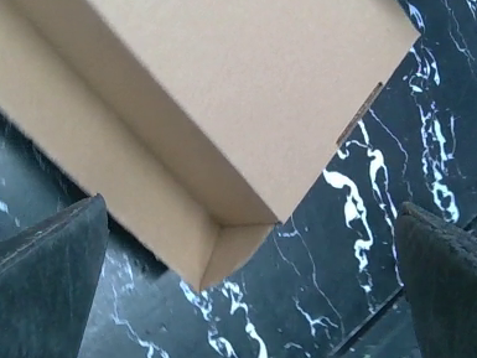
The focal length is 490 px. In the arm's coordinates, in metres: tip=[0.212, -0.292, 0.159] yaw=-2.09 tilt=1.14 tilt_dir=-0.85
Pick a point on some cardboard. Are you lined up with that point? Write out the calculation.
Cardboard: at (151, 8)
Where the gripper would land if lowered straight down: (100, 220)
Offset right in the image ≈ -0.001 m
Offset up in the image ≈ 0.098 m
Image right, in the arm's axes = (cos(yaw), sin(yaw)) = (cos(-2.09), sin(-2.09)) = (-0.496, -0.868)
Image up, in the arm's axes = (-sin(yaw), cos(yaw)) = (0.868, -0.496)
Move = offset right × image right + offset up × image up = -0.001 × (-0.496, -0.868) + 0.098 × (0.868, -0.496) = (0.086, -0.048) m
Target = tip + move = (0.212, -0.292) + (0.086, -0.048) = (0.298, -0.340) m
Distance to move = √(0.086² + (-0.048)²) = 0.098 m
Lined up (within 0.02 m)? 0.098 ≥ 0.02, so no
